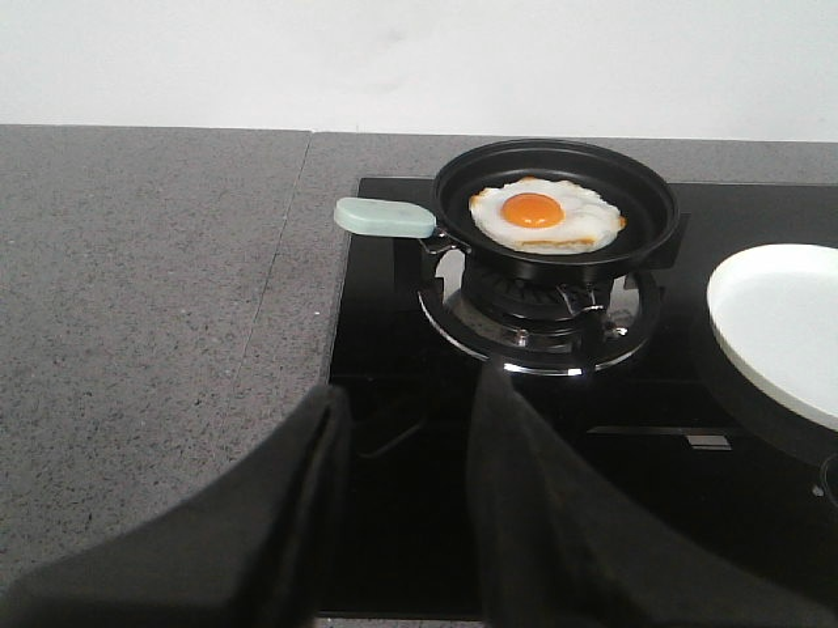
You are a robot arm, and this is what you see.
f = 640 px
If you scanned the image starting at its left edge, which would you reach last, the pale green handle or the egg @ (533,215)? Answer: The egg
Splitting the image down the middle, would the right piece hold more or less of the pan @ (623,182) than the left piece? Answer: More
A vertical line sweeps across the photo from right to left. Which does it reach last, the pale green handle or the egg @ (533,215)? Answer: The pale green handle
